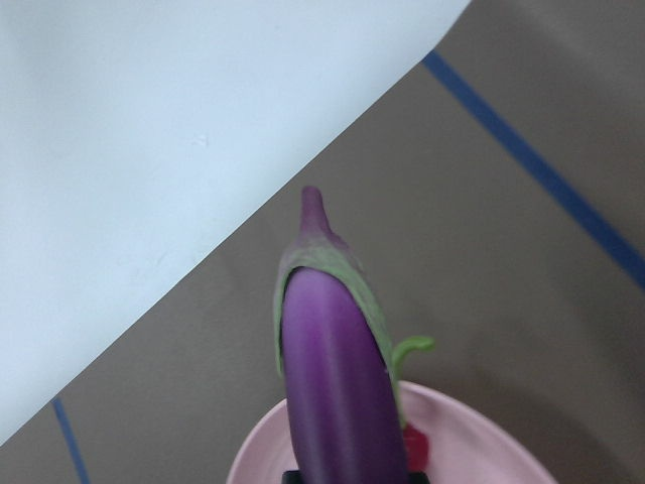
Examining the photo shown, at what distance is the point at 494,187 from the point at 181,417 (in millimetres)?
252

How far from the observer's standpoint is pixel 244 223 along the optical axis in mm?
325

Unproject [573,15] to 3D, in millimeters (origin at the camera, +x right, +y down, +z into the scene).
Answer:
(131, -119, 243)

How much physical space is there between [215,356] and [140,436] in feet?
0.294

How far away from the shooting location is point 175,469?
1.045 feet

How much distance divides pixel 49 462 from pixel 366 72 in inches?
15.49

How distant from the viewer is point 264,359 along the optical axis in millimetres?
298

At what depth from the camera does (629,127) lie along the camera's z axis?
0.224 meters

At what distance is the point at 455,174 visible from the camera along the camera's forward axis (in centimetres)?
25.9

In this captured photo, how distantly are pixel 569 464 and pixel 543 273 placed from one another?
0.089m

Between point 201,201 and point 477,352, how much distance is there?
0.765ft

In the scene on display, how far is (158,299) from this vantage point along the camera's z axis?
0.359m

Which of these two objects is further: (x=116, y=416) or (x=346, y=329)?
(x=116, y=416)

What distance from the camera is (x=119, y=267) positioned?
1.297 feet

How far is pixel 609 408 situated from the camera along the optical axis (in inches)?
8.37

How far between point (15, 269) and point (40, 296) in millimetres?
44

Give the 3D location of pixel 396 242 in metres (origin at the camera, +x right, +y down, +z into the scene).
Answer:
(0.042, -0.001, 0.268)

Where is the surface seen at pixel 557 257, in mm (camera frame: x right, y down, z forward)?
(116, 7, 231)

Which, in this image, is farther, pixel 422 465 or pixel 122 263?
pixel 122 263

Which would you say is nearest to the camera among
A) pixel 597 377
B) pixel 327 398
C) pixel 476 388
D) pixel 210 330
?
pixel 327 398

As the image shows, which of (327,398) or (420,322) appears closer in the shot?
(327,398)

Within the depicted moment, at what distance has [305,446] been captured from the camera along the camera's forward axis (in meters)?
0.123

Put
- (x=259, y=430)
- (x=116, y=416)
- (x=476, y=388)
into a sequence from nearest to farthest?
1. (x=476, y=388)
2. (x=259, y=430)
3. (x=116, y=416)
